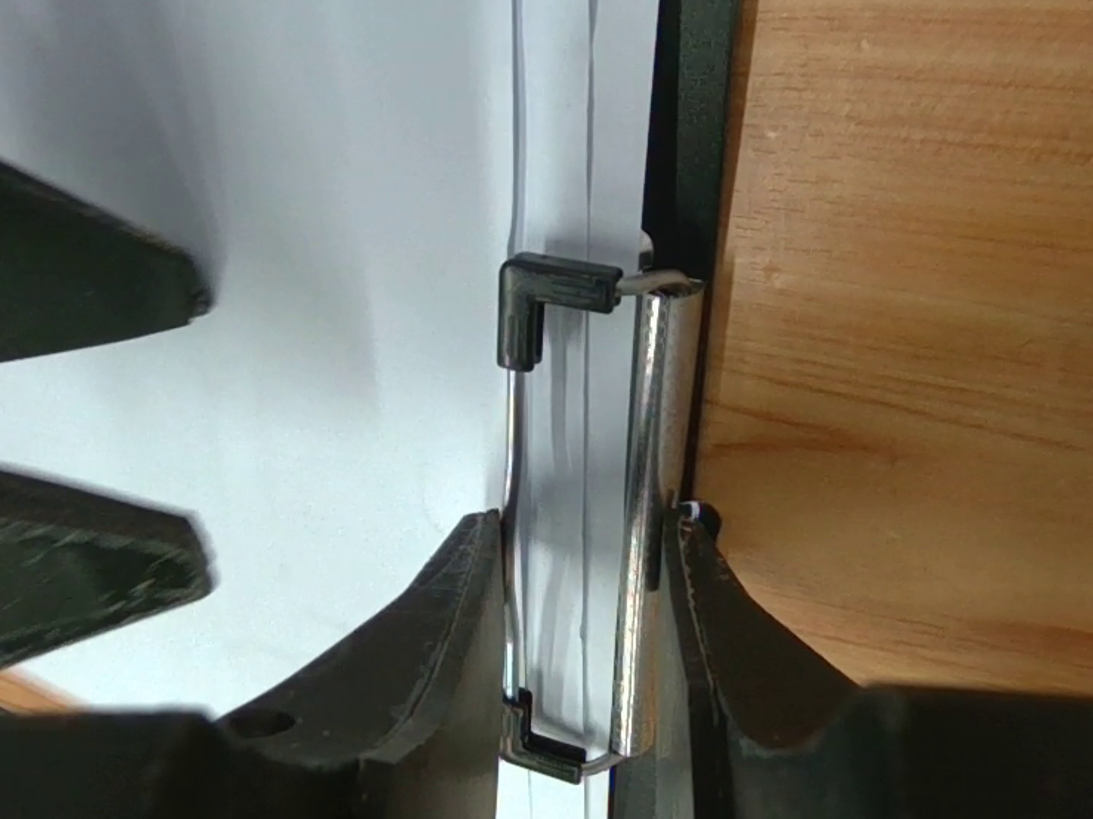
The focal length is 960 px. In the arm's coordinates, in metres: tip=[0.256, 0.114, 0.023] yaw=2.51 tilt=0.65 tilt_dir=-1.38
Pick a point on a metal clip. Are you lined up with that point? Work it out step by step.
Metal clip: at (652, 411)
Spot straight below the gripper: (588, 521)
Error right in the picture ≈ 0.011 m
Error up in the picture ≈ 0.023 m
Picture right, in the arm's axes = (cos(yaw), sin(yaw)) = (cos(2.51), sin(2.51)) = (-0.807, 0.590)
Picture up, in the arm's axes = (-sin(yaw), cos(yaw)) = (-0.590, -0.807)
Move = error right · picture right + error up · picture up = 0.011 · (-0.807, 0.590) + 0.023 · (-0.590, -0.807) = (-0.022, -0.012) m
Goal = tip + move = (0.256, 0.114) + (-0.022, -0.012) = (0.234, 0.102) m
Length of the move = √((-0.022)² + (-0.012)²) = 0.025 m
Lined up (within 0.02 m)? 0.025 ≥ 0.02, so no
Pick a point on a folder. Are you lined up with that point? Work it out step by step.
Folder: at (704, 99)
Spot straight below the gripper: (588, 521)
Error right in the picture ≈ 0.015 m
Error up in the picture ≈ 0.066 m
Picture right, in the arm's axes = (cos(yaw), sin(yaw)) = (cos(2.51), sin(2.51)) = (-0.807, 0.590)
Picture up, in the arm's axes = (-sin(yaw), cos(yaw)) = (-0.590, -0.807)
Move = error right · picture right + error up · picture up = 0.015 · (-0.807, 0.590) + 0.066 · (-0.590, -0.807) = (-0.051, -0.044) m
Goal = tip + move = (0.256, 0.114) + (-0.051, -0.044) = (0.205, 0.070) m
Length of the move = √((-0.051)² + (-0.044)²) = 0.067 m
Lined up (within 0.02 m)? 0.067 ≥ 0.02, so no
